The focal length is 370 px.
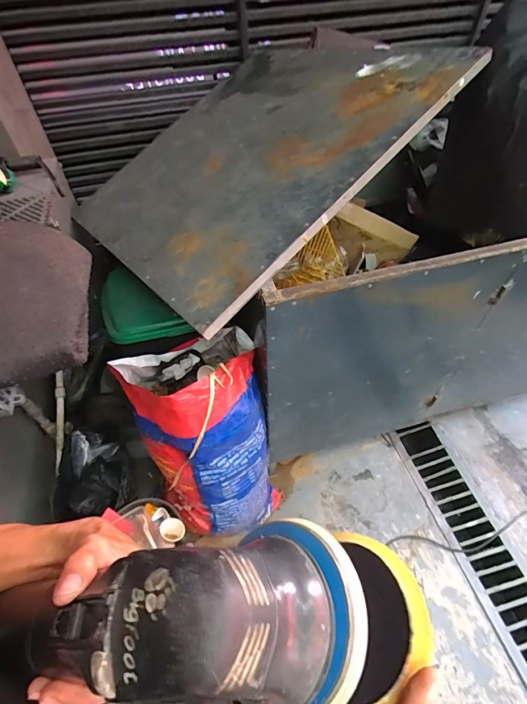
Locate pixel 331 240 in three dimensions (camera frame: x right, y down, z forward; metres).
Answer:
(0.224, -0.364, 1.218)

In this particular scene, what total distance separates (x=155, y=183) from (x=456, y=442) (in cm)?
163.3

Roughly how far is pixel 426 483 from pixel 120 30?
2201 millimetres

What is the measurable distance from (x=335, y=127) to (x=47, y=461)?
4.986 ft

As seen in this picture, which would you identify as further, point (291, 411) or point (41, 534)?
point (291, 411)

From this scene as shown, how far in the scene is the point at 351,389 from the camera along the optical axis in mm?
1194

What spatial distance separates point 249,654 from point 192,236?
0.927m

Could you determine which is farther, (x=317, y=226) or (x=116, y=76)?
(x=116, y=76)

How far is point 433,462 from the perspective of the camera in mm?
1658

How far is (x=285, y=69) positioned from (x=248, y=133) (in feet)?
1.086

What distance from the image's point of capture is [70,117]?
1.606m

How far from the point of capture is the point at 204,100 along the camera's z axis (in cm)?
153.8

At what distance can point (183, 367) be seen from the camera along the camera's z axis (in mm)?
1135

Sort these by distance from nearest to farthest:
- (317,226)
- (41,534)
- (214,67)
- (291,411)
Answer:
1. (41,534)
2. (317,226)
3. (291,411)
4. (214,67)

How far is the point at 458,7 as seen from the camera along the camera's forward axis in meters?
1.611

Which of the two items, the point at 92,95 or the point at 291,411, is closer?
the point at 291,411

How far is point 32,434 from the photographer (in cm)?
139.2

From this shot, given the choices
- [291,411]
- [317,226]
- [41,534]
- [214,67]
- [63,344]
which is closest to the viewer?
[41,534]

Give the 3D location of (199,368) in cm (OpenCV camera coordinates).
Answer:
(-18.7, 4.7, 108.8)

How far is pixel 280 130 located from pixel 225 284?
22.90 inches

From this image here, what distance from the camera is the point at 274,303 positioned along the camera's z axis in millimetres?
791

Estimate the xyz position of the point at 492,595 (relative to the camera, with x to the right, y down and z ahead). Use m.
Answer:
(0.817, 0.869, 1.328)

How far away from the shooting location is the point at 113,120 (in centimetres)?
163.4
